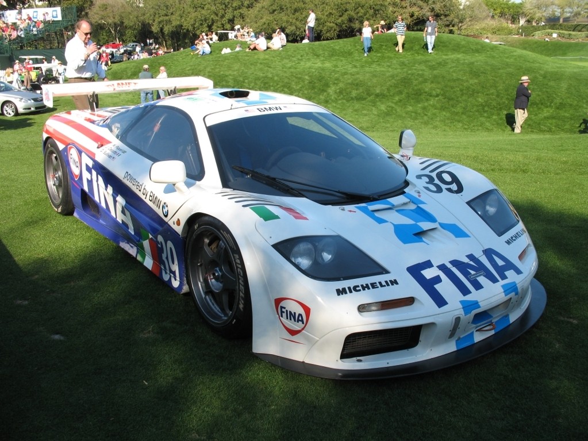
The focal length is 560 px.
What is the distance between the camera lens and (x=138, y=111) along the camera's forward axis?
4.74 metres

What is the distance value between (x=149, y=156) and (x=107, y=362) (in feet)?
5.63

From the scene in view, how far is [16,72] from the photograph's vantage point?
25828 mm

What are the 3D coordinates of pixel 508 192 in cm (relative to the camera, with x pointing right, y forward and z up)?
(256, 666, 33)

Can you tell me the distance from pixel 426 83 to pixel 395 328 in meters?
18.3

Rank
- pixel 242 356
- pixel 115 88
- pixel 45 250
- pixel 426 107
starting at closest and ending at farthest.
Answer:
pixel 242 356 < pixel 45 250 < pixel 115 88 < pixel 426 107

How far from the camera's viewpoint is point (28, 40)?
49.3m

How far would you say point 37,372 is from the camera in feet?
9.70

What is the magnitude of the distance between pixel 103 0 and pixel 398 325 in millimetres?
69027

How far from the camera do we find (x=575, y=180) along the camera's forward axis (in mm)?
7422

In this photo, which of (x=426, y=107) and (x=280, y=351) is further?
(x=426, y=107)

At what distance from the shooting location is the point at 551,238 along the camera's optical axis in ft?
16.5

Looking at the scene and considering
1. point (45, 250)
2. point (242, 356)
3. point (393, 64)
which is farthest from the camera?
point (393, 64)

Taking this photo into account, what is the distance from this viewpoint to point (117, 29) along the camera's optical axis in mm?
64500

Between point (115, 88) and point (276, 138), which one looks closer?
point (276, 138)

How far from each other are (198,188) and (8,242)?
2302 millimetres

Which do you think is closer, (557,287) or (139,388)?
(139,388)

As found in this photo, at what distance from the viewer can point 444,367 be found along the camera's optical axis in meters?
2.79

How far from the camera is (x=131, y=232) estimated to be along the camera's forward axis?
420cm

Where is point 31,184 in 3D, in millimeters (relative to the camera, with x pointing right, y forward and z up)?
(-3263, 6922, 443)

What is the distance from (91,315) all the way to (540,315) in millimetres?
2798

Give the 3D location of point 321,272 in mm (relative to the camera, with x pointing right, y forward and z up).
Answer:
(136, 2801, -260)

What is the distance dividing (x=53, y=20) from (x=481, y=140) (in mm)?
50431
